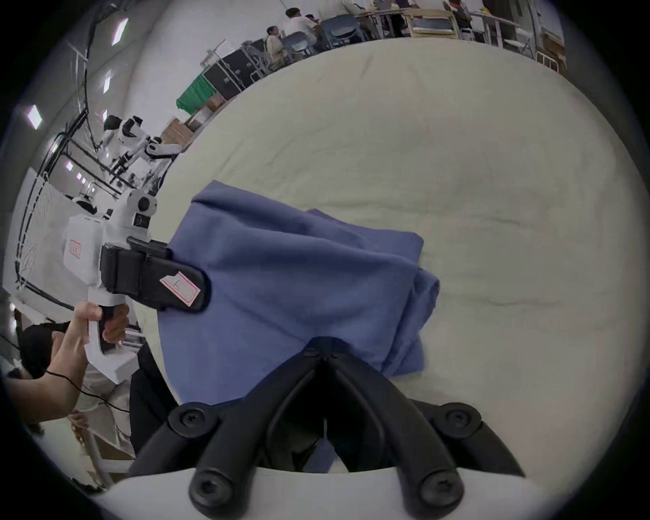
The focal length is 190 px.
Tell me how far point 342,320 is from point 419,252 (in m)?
0.077

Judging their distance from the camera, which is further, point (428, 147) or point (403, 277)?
point (428, 147)

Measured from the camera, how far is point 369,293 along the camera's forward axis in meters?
0.134

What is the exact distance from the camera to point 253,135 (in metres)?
0.369

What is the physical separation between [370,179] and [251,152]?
10.86 inches

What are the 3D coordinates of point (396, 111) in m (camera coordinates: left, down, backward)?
(-0.103, -0.214, -0.211)

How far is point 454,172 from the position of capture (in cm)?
14.6

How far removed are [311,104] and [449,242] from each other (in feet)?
1.271

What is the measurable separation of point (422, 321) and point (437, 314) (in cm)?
1.2

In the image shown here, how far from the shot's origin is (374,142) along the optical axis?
7.93 inches

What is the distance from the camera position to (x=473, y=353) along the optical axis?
0.095 m

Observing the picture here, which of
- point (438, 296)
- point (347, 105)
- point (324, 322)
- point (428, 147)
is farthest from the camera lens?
point (347, 105)

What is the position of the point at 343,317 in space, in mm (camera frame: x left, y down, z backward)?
(-13, 42, -137)

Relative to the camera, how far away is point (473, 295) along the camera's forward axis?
4.27 inches

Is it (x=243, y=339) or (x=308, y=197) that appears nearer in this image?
(x=243, y=339)

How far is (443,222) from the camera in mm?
137

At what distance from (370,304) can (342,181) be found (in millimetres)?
133

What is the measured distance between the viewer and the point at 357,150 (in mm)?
206

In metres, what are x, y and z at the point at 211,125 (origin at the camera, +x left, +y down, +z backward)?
(0.654, -0.777, -0.802)

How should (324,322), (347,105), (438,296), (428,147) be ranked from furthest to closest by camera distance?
(347,105)
(428,147)
(324,322)
(438,296)

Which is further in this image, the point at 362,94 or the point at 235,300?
the point at 362,94

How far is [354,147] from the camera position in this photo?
0.692 feet

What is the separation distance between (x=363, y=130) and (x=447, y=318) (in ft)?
0.794
